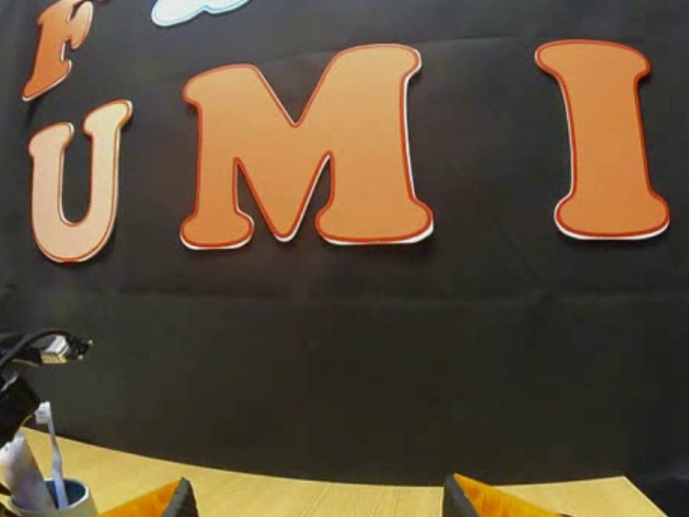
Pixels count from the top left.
Operator: Which sits closer to the camera, the black cloth wall at column 398, row 356 or point column 70, row 255, in this frame?
Robot: the black cloth wall at column 398, row 356
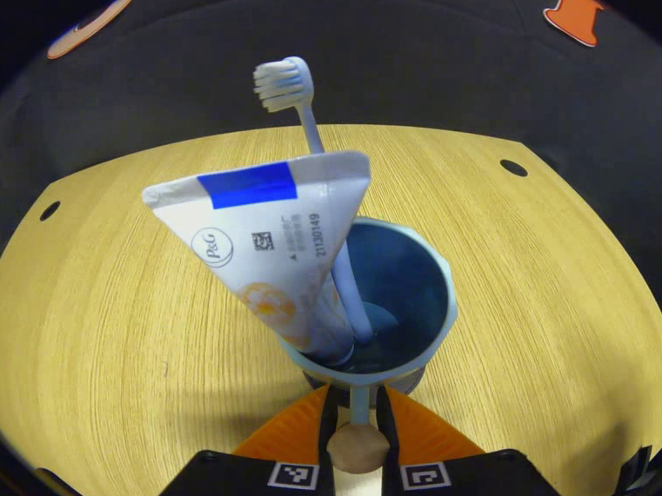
Operator: Which sits closer to the camera, the white toothpaste tube at column 267, row 231 or the wooden desktop at column 123, row 318, in this frame?
Robot: the white toothpaste tube
